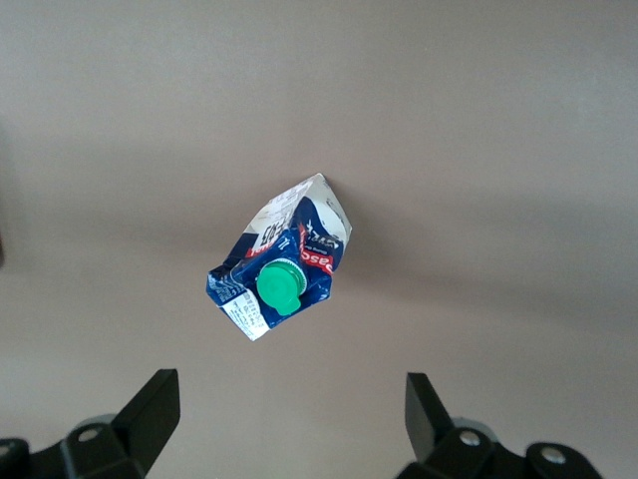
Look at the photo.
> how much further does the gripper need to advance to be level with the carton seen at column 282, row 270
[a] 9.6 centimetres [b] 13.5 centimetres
a
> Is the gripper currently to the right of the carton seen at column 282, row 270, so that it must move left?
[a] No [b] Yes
b
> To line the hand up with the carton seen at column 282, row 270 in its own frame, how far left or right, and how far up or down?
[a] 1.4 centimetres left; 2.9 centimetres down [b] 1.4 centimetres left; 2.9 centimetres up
b
